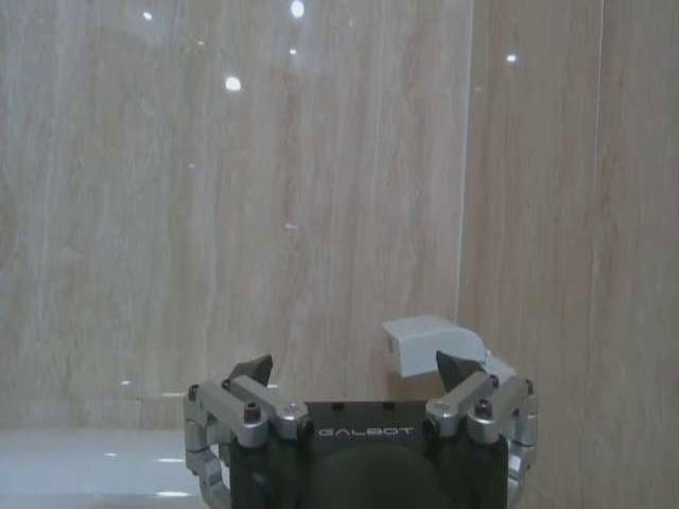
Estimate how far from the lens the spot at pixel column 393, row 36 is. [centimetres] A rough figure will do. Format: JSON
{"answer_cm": 52}
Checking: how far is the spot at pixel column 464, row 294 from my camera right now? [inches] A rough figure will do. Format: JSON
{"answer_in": 19}
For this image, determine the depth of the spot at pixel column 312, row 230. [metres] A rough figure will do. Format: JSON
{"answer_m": 0.47}
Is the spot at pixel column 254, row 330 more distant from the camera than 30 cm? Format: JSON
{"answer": true}
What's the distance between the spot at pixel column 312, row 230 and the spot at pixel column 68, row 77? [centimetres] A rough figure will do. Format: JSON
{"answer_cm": 34}
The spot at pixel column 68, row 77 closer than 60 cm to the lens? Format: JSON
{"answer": true}
